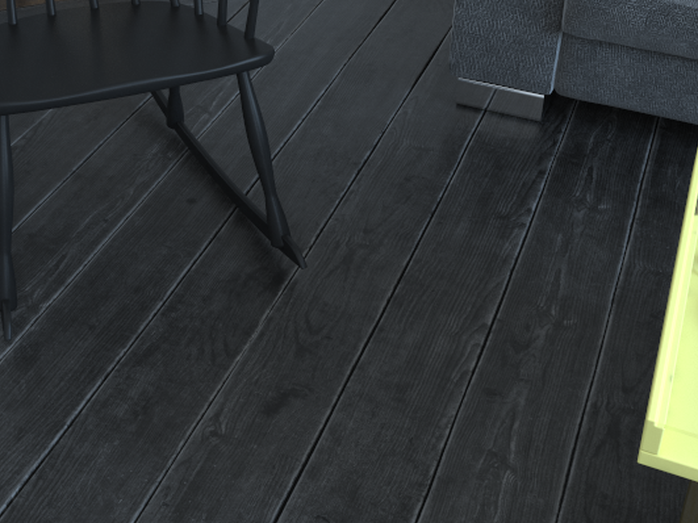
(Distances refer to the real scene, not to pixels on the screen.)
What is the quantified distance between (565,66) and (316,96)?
21.4 inches

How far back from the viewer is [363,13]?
291cm

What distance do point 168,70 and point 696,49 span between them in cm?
105

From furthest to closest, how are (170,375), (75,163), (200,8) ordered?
(75,163) > (200,8) > (170,375)

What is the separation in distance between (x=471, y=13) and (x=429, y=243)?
54 centimetres

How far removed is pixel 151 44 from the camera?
6.47 ft

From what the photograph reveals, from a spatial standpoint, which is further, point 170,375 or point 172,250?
point 172,250

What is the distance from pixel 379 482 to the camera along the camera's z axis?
5.71 ft

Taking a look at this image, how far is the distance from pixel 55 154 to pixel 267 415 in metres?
0.83

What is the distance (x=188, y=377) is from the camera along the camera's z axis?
1872mm

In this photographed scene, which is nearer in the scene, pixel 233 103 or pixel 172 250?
pixel 172 250

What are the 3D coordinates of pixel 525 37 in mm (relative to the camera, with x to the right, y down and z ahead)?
(366, -460, 2402)

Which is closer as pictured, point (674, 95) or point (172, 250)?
point (172, 250)

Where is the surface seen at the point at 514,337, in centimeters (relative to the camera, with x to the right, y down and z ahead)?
(27, 12, 200)

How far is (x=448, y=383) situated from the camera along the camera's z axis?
190 cm

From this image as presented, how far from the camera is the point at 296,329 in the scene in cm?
198

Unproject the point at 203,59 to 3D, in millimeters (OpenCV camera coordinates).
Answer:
(-240, -330, 1894)

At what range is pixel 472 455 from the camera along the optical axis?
70.5 inches

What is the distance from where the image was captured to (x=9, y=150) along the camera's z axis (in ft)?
5.96

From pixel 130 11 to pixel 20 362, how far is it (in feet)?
2.27

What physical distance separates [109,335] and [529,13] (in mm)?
1077

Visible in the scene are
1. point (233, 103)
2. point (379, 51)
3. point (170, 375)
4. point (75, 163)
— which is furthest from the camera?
point (379, 51)

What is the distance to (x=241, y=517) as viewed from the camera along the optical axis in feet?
5.50
